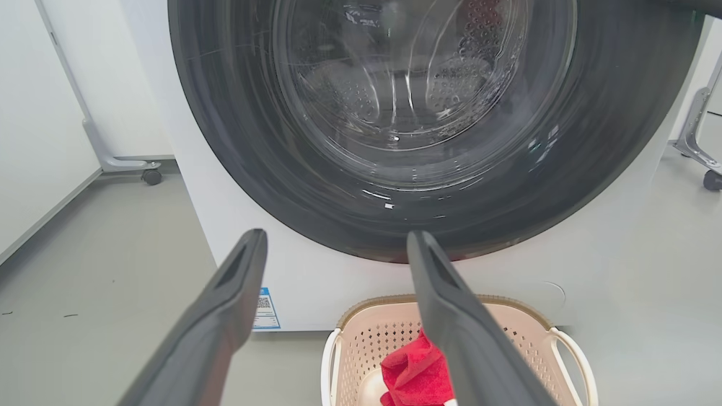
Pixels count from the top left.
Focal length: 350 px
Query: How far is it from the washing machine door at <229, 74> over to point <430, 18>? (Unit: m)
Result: 0.210
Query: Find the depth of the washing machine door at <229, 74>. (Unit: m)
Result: 0.341
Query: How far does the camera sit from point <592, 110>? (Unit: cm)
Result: 34.2
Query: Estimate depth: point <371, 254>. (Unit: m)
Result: 0.433
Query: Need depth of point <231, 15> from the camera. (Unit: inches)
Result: 12.6
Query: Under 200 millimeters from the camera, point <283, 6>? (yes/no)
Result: No.
